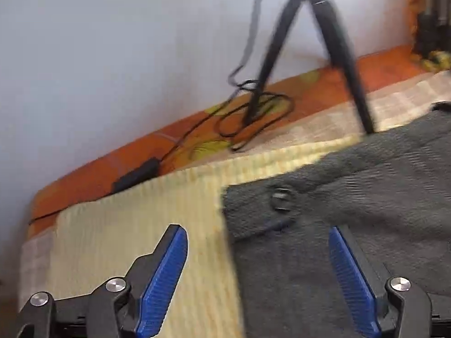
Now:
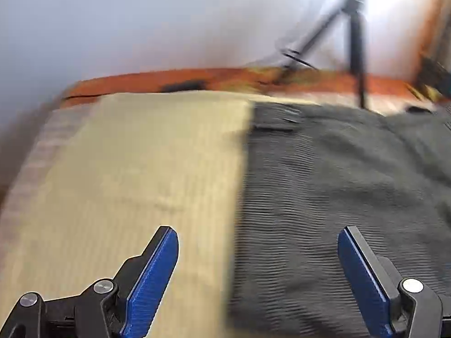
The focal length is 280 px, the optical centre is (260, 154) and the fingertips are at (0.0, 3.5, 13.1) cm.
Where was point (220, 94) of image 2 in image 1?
[185, 174]
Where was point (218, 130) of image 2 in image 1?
[196, 234]
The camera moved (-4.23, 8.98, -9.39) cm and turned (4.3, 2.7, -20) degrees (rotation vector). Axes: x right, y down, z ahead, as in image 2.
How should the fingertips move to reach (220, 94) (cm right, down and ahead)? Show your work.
Same point in image 1: (185, 174)
Lens distortion: small
Corrected for the turn = (185, 174) rotated by (-4.3, -2.7, 20) degrees = (164, 165)
Parallax in y = 165 - 94 = 71 px
Pixels from centre = 165 - 154 = 11 px
Depth = (focal length · move down - pixels from centre · move ahead) / parallax = (280 · 8.98 - 11 · (-9.39)) / 71 = (2514.4 - (-103.29)) / 71 = 2617.69 / 71 = 36.9 cm
Right of the camera ≈ -5.3 cm
Down from the camera ≈ -8.1 cm
Offset = (right, down, depth) - fingertips = (-5.3, -8.1, 36.9) - (0.0, 3.5, 13.1) = (-5.3, -11.6, 23.8) cm
Between the fingers? no
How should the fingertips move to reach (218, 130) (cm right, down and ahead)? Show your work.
Same point in image 1: (196, 234)
Lens distortion: small
Corrected for the turn = (196, 234) rotated by (-4.3, -2.7, 20) degrees = (152, 228)
Parallax in y = 228 - 130 = 98 px
Pixels from centre = 228 - 154 = 74 px
Depth = (focal length · move down - pixels from centre · move ahead) / parallax = (280 · 8.98 - 74 · (-9.39)) / 98 = (2514.4 - (-694.86)) / 98 = 3209.26 / 98 = 32.7 cm
Right of the camera = (x - centre x) · depth / focal length = (218 - 260) · 32.7 / 280 = -4.9 cm
Down from the camera = (y - centre y) · depth / focal length = (130 - 154) · 32.7 / 280 = -2.8 cm
Offset = (right, down, depth) - fingertips = (-4.9, -2.8, 32.7) - (0.0, 3.5, 13.1) = (-4.9, -6.3, 19.6) cm
Between the fingers? no
